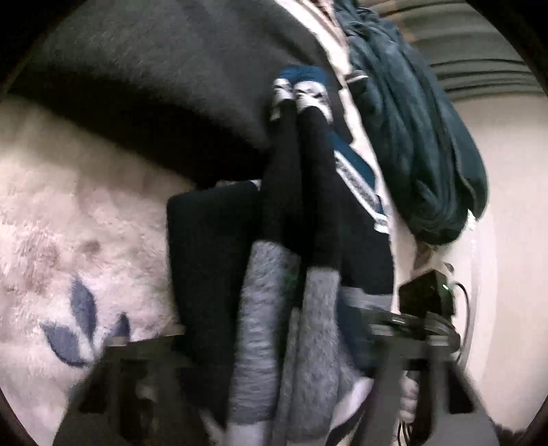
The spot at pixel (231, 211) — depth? Approximately 7.9 centimeters.
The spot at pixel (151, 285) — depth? Approximately 7.9 centimeters.
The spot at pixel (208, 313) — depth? Approximately 6.7 centimeters.
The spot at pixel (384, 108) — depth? Approximately 30.5 centimeters.
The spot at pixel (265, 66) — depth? Approximately 9.8 centimeters.
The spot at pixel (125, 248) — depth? Approximately 7.4 centimeters.
